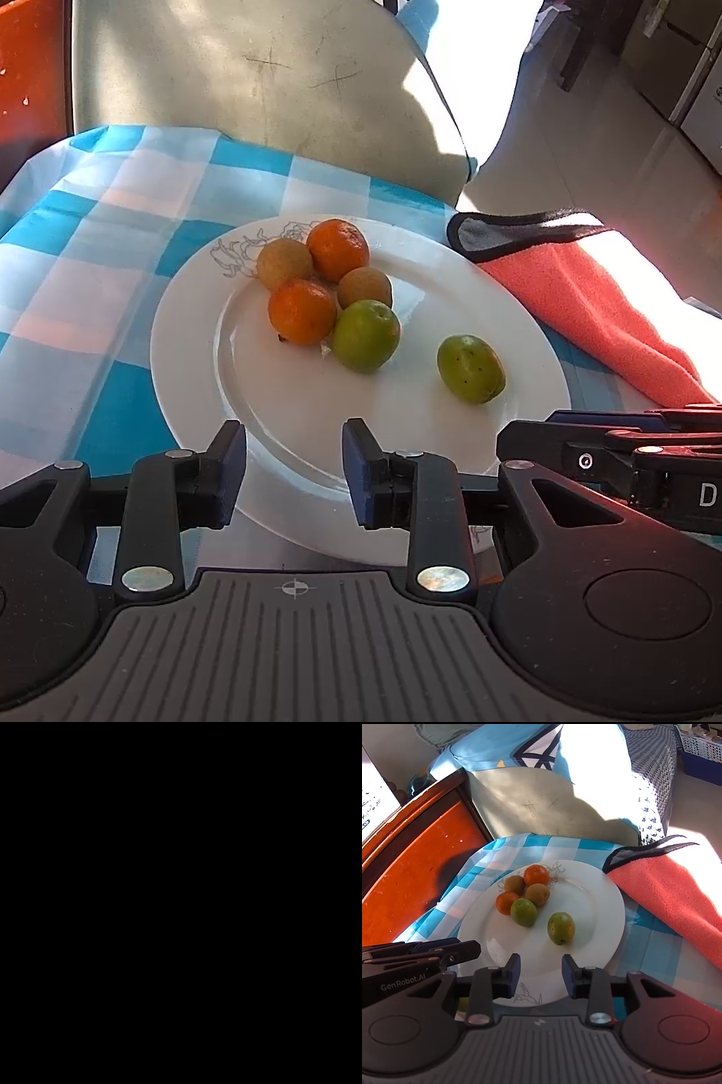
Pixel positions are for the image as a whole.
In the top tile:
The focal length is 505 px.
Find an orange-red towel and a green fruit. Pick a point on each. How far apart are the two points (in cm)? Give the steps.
Orange-red towel: pixel (601, 304), depth: about 28.2 cm
Green fruit: pixel (366, 335), depth: about 21.7 cm
Offset across the image: about 16.6 cm
Depth offset = 28.2 - 21.7 = 6.5 cm
Distance = sqrt(offset across the image^2 + depth offset^2) = sqrt(16.6^2 + 6.5^2) = 17.8 cm
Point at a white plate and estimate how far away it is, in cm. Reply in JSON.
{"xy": [297, 392], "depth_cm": 21.7}
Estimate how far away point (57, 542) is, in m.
0.067
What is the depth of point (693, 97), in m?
1.992
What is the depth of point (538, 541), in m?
0.064
